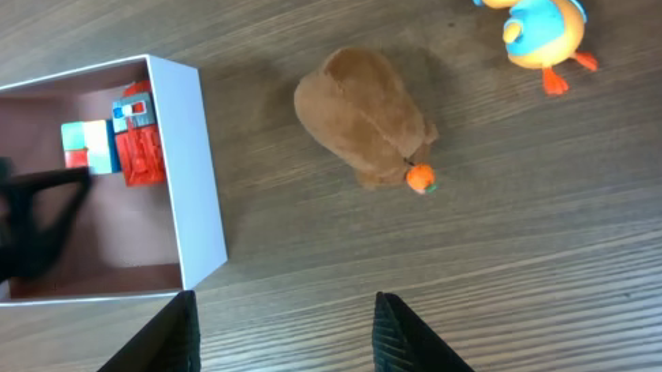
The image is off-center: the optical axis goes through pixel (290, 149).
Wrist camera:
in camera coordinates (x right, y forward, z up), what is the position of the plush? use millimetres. (49, 313, 24)
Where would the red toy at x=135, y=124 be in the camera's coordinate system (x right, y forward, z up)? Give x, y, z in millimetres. (-131, 374, 21)
